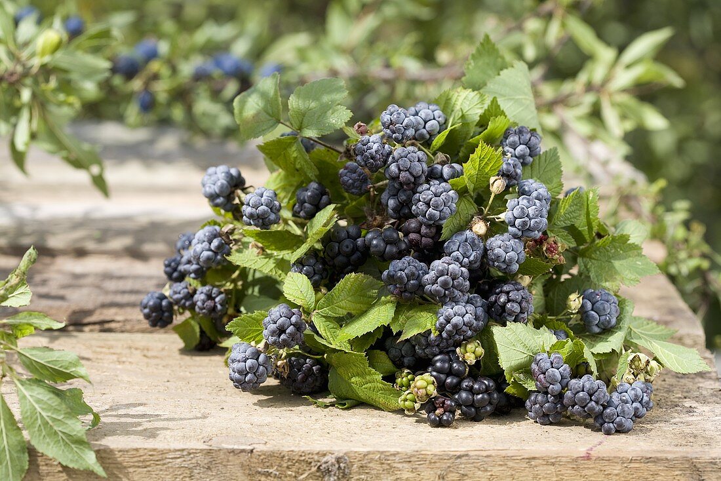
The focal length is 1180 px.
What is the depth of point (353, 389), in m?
0.416
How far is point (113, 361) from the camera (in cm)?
46.5
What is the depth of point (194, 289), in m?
0.468
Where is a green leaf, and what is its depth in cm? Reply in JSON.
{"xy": [615, 262], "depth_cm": 43.4}
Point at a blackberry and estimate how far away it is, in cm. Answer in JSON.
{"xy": [462, 320], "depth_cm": 39.9}
